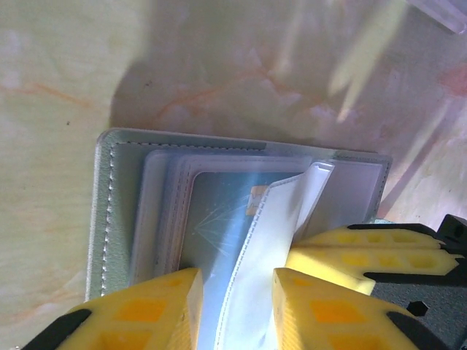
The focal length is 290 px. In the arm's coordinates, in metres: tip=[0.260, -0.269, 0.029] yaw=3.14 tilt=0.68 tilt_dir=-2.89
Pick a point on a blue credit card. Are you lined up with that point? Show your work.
Blue credit card: pixel (224, 200)
Going straight down, the gripper lands at: (227, 256)
Error right in the image ≈ -0.002 m
Error up in the image ≈ 0.022 m
Image right, in the arm's axes = (cos(yaw), sin(yaw)) = (cos(3.14), sin(3.14)) = (-1.000, 0.002)
Image up, in the arm's axes = (-sin(yaw), cos(yaw)) = (-0.002, -1.000)
Move = error right × image right + error up × image up = -0.002 × (-1.000, 0.002) + 0.022 × (-0.002, -1.000) = (0.002, -0.022) m
Target = tip + move = (0.260, -0.269) + (0.002, -0.022) = (0.262, -0.291) m
Length of the move = √(0.002² + (-0.022)²) = 0.022 m
Lined up (within 0.02 m)? 0.022 ≥ 0.02, so no
